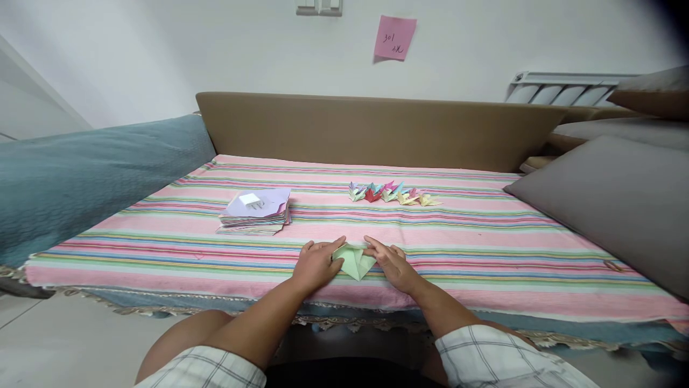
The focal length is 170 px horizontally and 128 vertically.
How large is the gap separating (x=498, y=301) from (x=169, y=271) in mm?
642

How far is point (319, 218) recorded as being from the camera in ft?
1.574

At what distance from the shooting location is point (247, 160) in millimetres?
811

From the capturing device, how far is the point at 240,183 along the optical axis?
620mm

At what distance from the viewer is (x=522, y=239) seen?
1.428 feet

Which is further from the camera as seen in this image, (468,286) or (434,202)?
(434,202)

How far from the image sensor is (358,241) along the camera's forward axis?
40.3 centimetres

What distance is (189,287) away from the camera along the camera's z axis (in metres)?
0.349

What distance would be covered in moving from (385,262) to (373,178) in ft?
1.377

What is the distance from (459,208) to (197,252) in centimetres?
71.7

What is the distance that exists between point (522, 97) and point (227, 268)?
4.521 feet

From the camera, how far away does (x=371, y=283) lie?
33.8 cm

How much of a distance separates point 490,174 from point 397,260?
828 millimetres

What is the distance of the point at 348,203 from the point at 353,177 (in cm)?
13.5

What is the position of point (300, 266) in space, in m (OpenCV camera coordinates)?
(-0.070, 0.177, 0.321)

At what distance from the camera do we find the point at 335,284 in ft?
1.087

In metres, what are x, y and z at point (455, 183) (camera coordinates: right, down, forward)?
(0.498, -0.062, 0.726)

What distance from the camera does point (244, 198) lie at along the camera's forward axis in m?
0.427

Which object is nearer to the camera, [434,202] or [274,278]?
[274,278]

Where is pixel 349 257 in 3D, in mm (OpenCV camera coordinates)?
(24, 178, 371)
